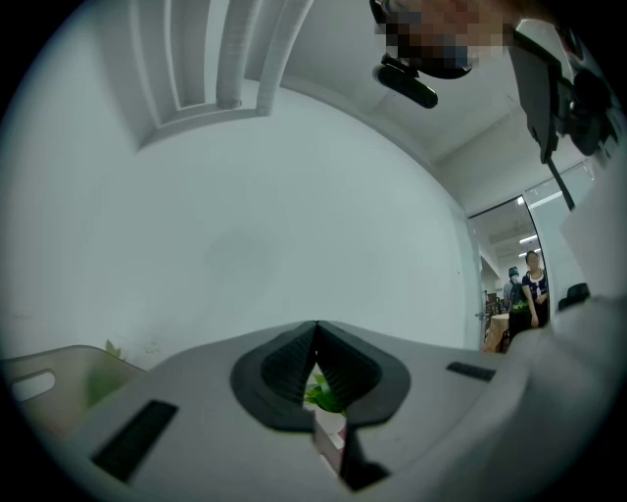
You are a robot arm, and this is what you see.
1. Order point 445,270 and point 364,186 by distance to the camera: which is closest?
point 364,186
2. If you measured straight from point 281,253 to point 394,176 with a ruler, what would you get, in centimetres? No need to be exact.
roughly 94cm
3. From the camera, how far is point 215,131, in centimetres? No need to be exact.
roughly 49cm
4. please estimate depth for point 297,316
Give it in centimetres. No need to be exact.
roughly 45cm
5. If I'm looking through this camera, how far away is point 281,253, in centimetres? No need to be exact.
roughly 48cm
